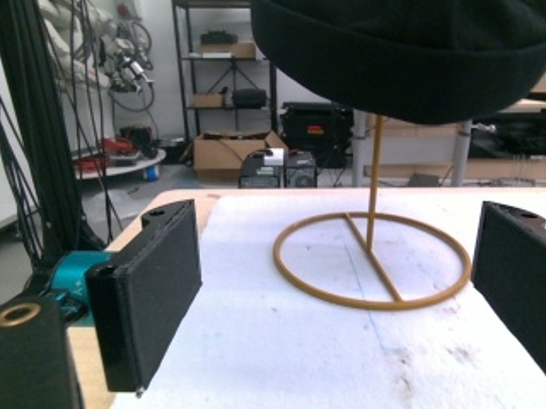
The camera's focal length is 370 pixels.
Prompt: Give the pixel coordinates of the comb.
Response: Can't see any comb.

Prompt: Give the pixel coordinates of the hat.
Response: 406,51

